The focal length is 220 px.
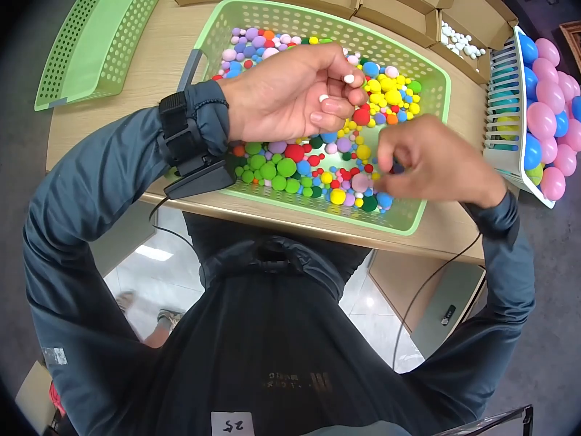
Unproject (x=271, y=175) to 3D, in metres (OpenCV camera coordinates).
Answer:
(-0.025, -0.056, 0.288)

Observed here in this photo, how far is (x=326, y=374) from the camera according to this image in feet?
0.701

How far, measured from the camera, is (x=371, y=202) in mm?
319

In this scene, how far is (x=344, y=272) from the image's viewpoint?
56.4 centimetres

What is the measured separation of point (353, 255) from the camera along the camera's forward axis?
572mm

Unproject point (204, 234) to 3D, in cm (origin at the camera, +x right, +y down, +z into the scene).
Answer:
(-23.4, 4.5, 57.4)

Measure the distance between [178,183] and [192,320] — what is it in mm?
212

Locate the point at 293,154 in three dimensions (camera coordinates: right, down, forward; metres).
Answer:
(0.004, -0.086, 0.293)

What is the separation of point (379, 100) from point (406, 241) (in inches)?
9.66

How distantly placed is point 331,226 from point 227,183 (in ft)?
0.644

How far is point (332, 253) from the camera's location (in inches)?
20.80

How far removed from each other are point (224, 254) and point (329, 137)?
0.341 metres

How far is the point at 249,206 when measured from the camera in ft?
1.113

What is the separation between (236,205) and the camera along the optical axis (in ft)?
1.096

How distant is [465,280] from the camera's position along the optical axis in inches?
19.47

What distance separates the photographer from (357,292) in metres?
1.274

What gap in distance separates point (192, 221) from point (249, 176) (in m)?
0.340
